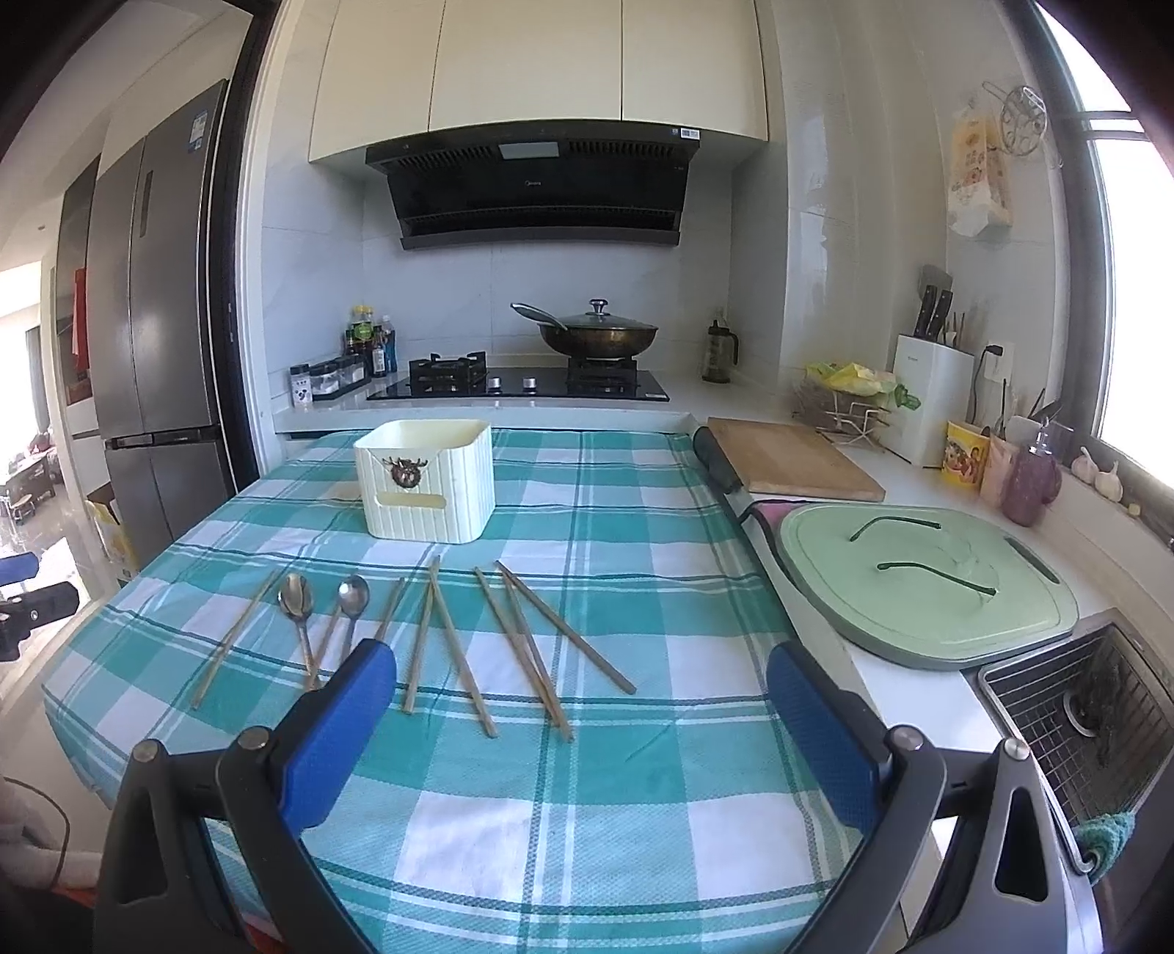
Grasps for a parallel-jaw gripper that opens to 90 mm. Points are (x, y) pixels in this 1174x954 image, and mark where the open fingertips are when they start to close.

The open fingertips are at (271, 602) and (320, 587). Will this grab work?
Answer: Yes

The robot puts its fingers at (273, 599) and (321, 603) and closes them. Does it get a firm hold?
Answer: Yes

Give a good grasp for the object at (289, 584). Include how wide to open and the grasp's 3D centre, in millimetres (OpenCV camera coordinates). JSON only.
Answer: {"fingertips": [[274, 609], [321, 591]], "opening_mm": 60, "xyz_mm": [-306, 101, 414]}

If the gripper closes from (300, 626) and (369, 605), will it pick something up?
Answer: No

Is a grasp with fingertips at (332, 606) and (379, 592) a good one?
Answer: Yes

